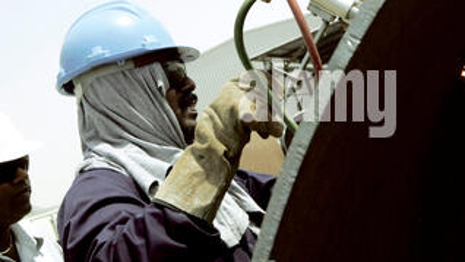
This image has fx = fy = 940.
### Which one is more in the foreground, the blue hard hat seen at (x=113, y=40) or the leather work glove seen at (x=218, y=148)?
The leather work glove is closest.

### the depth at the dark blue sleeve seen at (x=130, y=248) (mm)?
Depth: 1679 millimeters.

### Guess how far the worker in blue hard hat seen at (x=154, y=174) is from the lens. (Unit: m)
That's 1.99 meters.

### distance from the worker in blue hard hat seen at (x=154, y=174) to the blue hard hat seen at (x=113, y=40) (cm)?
38 centimeters

